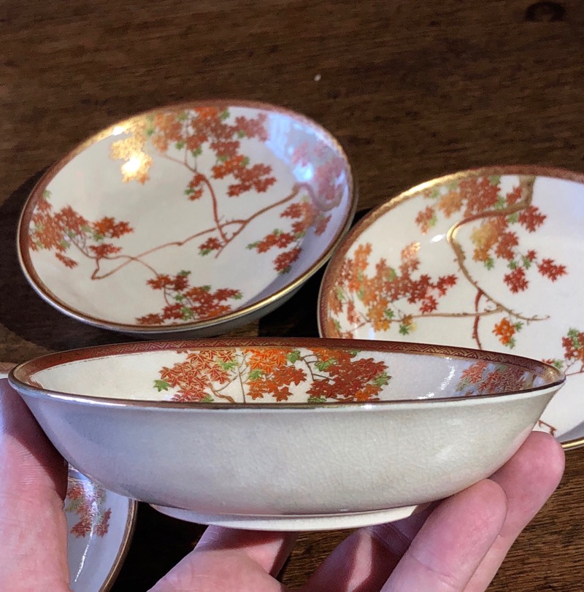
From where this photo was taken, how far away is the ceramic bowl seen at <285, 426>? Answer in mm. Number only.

189

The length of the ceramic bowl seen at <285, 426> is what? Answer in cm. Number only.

11.2

